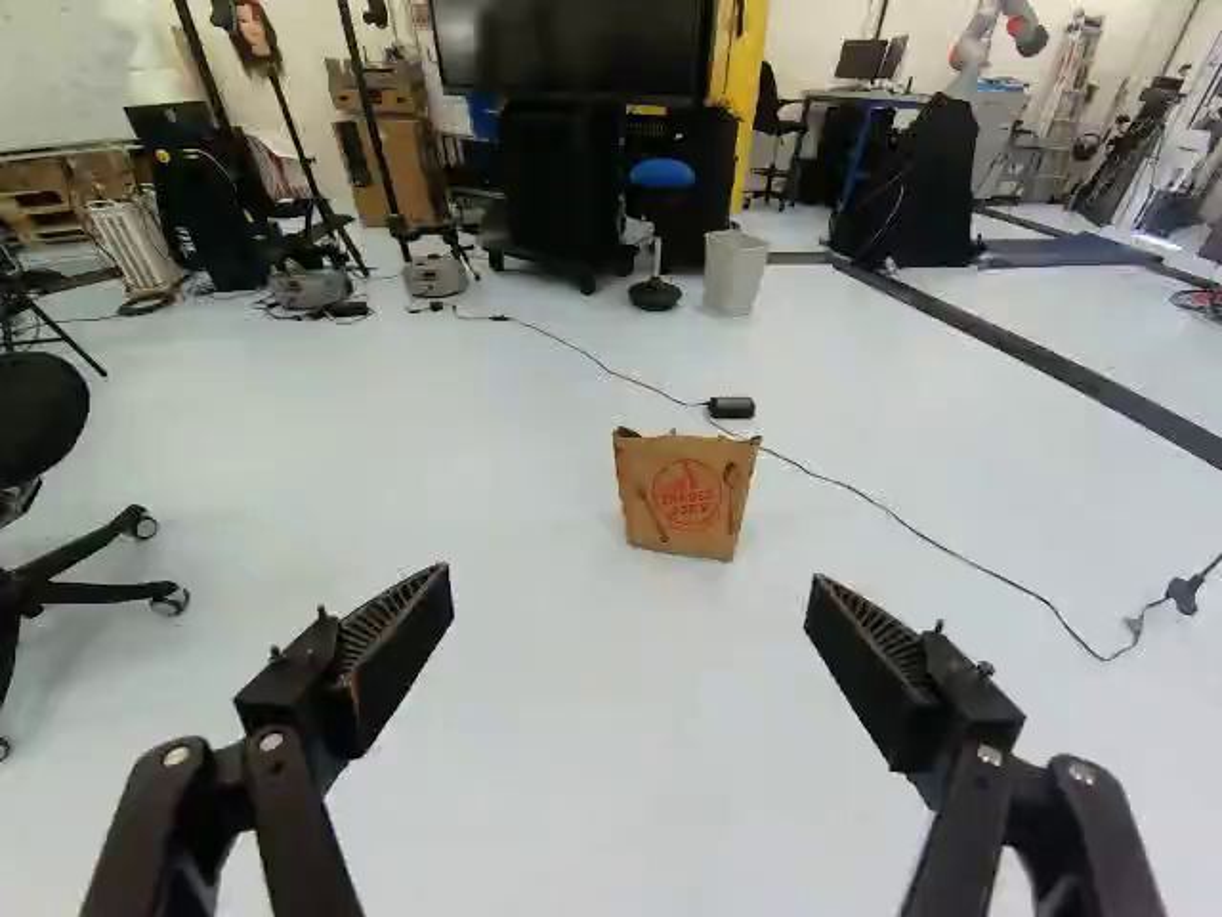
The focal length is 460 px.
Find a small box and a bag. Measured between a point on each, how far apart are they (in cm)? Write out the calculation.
Small box: at (732, 405), depth: about 179.4 cm
Bag: at (688, 495), depth: about 120.3 cm
Offset in the image plane: about 41.4 cm
Depth offset = 179.4 - 120.3 = 59.1 cm
Total distance = sqrt(offset in the image plane^2 + depth offset^2) = sqrt(41.4^2 + 59.1^2) = 72.2 cm
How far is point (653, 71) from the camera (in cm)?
210.7
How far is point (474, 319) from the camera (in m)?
2.48
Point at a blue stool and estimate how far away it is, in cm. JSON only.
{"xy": [659, 174], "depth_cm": 205.6}
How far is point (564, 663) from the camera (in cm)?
102.0
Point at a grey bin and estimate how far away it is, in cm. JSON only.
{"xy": [736, 272], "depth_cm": 243.3}
